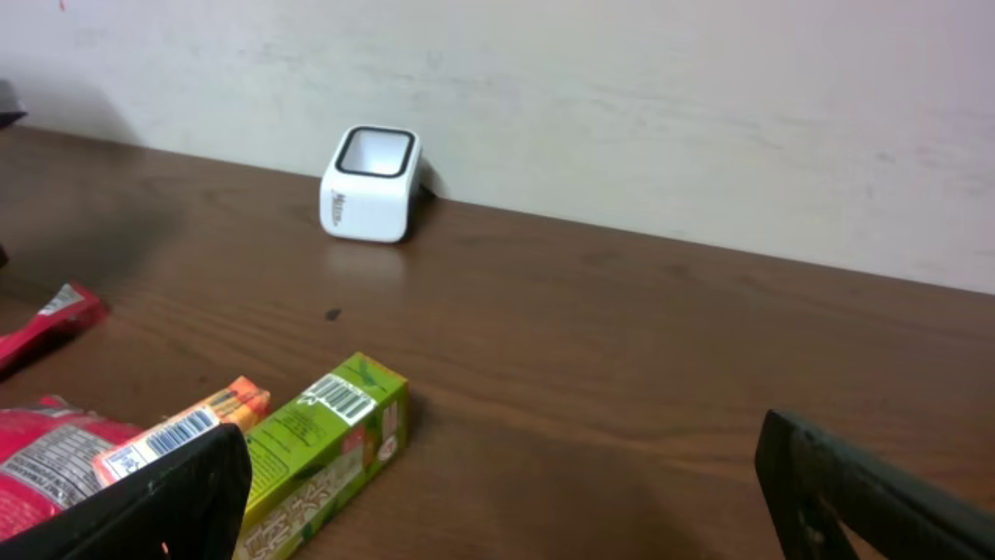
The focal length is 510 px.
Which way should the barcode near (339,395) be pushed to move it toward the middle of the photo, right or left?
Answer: right
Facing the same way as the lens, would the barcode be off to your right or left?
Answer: left
